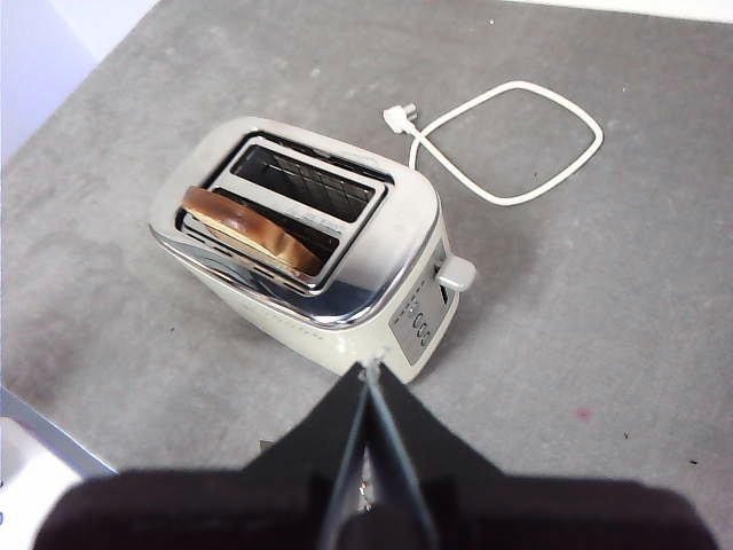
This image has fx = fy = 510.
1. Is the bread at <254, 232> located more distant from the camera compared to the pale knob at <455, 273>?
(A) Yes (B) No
B
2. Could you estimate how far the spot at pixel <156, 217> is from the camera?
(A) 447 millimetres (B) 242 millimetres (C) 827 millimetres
A
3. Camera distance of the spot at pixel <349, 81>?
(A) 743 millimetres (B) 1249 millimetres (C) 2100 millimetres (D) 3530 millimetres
A
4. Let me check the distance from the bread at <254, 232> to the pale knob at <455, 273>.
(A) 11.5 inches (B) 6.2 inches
B
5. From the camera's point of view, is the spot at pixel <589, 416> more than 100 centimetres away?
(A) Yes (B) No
B
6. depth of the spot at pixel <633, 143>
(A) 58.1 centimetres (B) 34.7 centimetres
A
